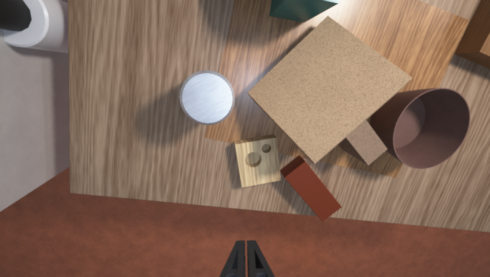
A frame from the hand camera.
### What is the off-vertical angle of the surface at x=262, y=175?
approximately 90 deg

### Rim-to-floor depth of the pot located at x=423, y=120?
approximately 7 cm

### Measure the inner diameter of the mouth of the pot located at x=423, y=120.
approximately 14 cm

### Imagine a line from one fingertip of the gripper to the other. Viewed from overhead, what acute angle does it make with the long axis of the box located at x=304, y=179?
approximately 52 deg

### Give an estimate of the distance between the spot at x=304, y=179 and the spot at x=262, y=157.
approximately 9 cm

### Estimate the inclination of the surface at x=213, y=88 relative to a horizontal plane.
approximately 0 deg

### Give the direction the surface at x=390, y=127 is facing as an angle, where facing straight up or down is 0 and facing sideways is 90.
approximately 84 deg

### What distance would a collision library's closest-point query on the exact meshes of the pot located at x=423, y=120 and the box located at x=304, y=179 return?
approximately 13 cm

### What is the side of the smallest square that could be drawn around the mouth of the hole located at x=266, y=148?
approximately 2 cm

